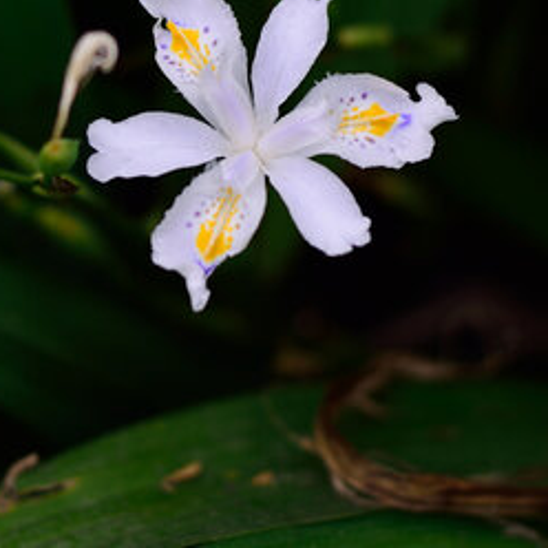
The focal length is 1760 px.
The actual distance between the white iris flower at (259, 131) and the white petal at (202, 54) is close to 1.3 cm.
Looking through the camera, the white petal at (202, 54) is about 24.3 cm away.
